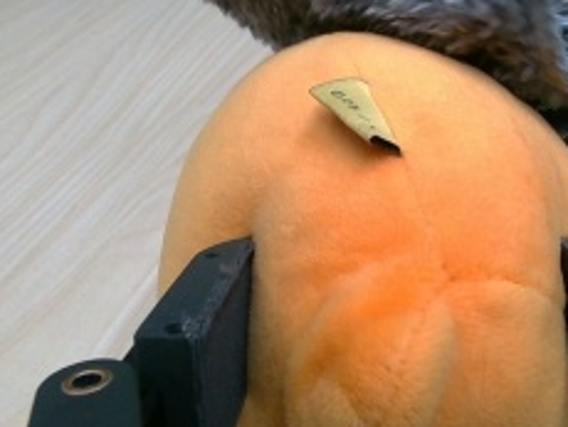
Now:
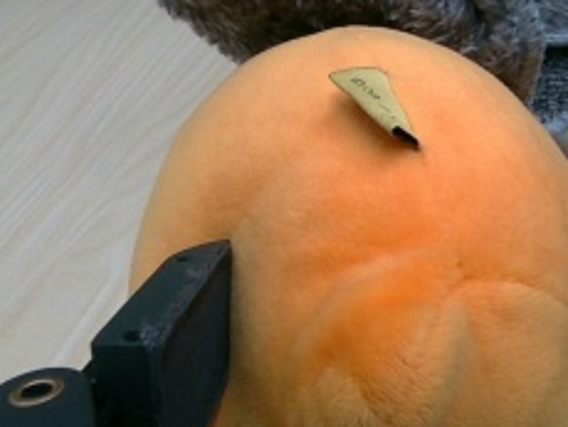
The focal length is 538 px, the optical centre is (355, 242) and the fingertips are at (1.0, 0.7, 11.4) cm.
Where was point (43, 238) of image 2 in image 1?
[96, 217]
